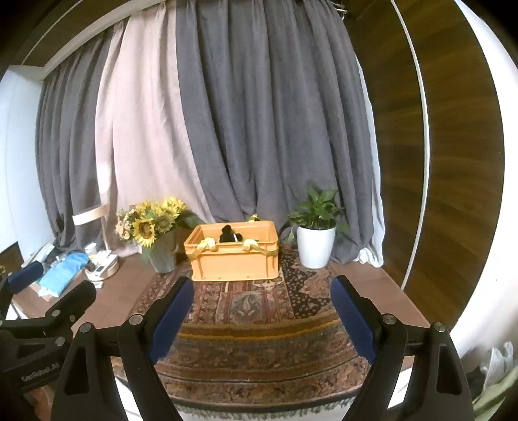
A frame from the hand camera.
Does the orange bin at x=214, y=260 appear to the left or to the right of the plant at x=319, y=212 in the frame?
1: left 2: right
1
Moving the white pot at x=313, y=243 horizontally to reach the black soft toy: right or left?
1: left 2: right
1
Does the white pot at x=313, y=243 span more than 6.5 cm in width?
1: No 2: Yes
2
